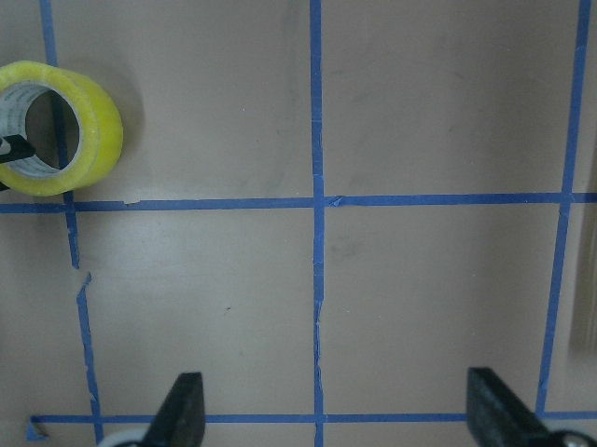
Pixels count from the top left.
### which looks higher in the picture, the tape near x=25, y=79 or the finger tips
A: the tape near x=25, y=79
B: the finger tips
A

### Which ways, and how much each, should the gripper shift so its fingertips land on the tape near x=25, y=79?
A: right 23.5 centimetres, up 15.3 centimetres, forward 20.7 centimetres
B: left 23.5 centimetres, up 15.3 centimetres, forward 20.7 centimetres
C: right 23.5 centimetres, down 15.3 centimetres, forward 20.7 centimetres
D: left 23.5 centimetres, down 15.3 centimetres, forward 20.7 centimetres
B

